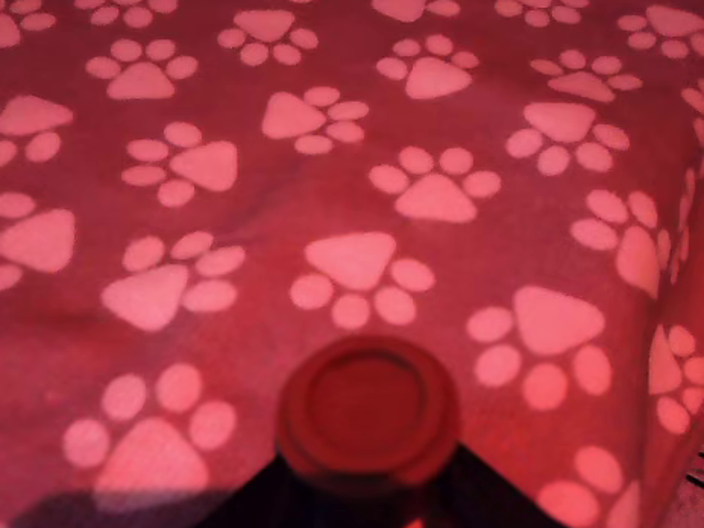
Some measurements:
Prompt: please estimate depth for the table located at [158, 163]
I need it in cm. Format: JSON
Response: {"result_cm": 18.7}

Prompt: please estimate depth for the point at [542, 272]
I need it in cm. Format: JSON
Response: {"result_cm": 16.6}

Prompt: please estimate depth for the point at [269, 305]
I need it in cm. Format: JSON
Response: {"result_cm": 15.7}

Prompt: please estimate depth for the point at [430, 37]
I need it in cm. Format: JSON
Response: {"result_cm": 23.1}

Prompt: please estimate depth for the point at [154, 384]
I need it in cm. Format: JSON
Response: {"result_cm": 14.2}

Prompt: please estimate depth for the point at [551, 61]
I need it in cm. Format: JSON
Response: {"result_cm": 22.5}

